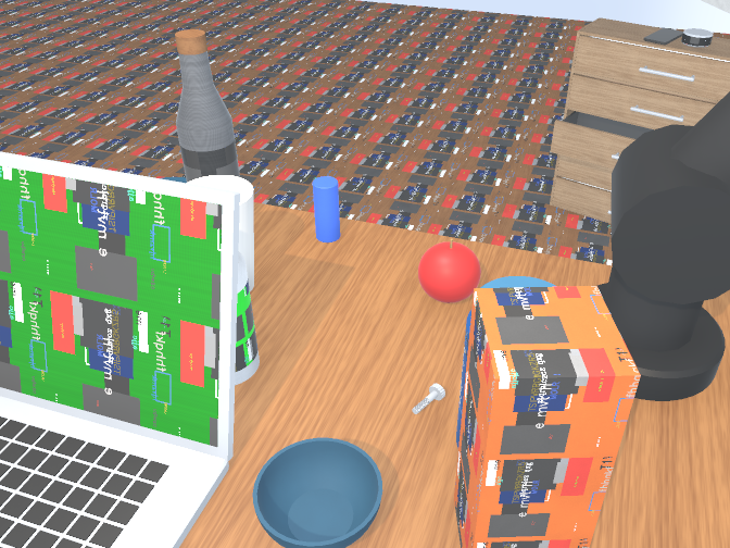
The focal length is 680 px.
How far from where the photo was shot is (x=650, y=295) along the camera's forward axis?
535 mm

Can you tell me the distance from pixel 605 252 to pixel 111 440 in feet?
6.647

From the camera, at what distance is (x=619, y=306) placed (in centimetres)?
58.5

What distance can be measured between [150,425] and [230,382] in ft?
0.287

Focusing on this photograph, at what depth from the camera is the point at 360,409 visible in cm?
58.4

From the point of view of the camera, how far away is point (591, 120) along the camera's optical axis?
238.0 centimetres

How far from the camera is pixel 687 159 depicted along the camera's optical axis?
1.654ft

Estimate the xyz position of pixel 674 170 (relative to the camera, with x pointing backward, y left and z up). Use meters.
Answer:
(-0.502, -0.232, 0.078)

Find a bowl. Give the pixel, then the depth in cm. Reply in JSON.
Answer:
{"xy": [317, 494], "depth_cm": 51.0}

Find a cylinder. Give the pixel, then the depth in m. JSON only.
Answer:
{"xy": [326, 209], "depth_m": 0.773}

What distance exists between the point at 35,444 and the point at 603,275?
22.47 inches

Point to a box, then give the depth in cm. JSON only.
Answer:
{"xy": [540, 416], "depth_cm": 35.0}

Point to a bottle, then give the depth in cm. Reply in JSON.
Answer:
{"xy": [202, 113], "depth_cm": 72.1}

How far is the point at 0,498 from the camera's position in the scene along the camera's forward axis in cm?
50.3

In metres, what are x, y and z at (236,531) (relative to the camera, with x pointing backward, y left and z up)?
(-0.491, 0.092, -0.184)

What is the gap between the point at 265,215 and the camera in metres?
0.853

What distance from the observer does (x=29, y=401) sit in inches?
22.82
